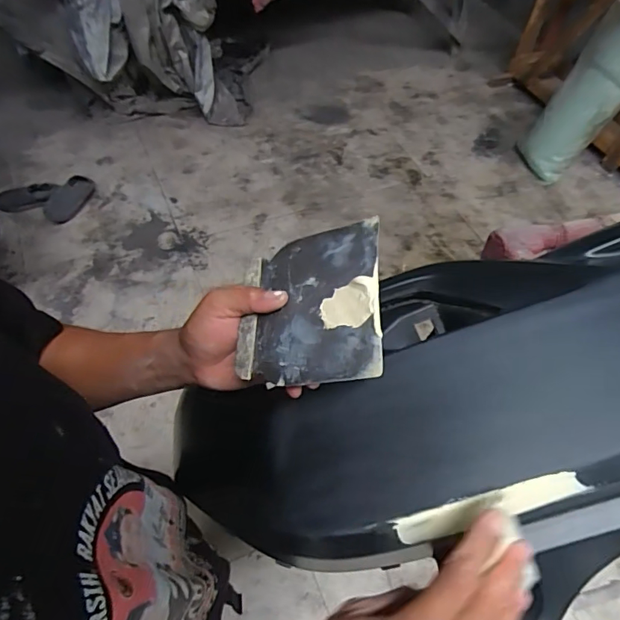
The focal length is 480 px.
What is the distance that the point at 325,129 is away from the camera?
252.6cm

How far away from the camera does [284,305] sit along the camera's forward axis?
35.2cm

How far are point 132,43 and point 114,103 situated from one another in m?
0.308

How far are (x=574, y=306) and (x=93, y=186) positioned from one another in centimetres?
216.2

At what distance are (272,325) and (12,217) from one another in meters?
2.076

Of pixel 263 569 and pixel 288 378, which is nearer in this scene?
pixel 288 378

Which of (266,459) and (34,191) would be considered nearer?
(266,459)

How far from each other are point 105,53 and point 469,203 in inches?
72.86

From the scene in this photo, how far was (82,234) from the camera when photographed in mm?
1988

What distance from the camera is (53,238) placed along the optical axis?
1950mm

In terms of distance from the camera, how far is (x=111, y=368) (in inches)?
16.60

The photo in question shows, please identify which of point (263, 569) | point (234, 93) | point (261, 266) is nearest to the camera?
point (261, 266)

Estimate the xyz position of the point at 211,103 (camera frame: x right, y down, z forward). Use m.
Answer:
(-0.530, -1.110, 2.560)

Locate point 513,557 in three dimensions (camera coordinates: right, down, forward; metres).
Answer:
(0.122, 0.149, 0.285)

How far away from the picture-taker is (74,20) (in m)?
2.155

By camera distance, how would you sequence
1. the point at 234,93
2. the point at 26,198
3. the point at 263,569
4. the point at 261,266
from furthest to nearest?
the point at 234,93
the point at 26,198
the point at 263,569
the point at 261,266

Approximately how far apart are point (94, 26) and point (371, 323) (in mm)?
2476

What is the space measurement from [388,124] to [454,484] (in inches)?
101.92

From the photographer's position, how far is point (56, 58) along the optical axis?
2316 millimetres

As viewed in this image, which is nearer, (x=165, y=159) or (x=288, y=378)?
(x=288, y=378)

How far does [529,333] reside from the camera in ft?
1.125

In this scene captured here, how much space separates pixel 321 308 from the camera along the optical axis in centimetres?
33.7

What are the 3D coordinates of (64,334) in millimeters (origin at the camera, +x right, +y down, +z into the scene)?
(-229, 23, 442)
